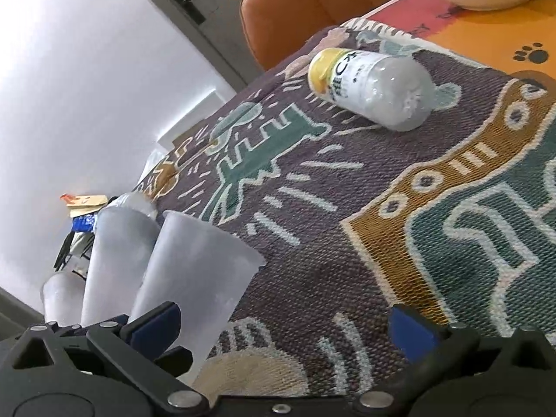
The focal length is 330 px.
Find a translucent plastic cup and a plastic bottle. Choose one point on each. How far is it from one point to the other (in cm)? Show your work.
Translucent plastic cup: at (202, 269), depth: about 20.7 cm
Plastic bottle: at (392, 91), depth: about 22.2 cm
Difference in the image plane: about 18.7 cm
Depth difference = 22.2 - 20.7 = 1.5 cm
Straight-line distance = sqrt(difference in the image plane^2 + depth difference^2) = sqrt(18.7^2 + 1.5^2) = 18.8 cm
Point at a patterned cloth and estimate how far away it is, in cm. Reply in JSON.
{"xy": [484, 217], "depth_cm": 15.9}
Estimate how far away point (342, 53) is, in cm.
26.7
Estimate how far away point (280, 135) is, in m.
0.372
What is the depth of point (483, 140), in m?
0.192
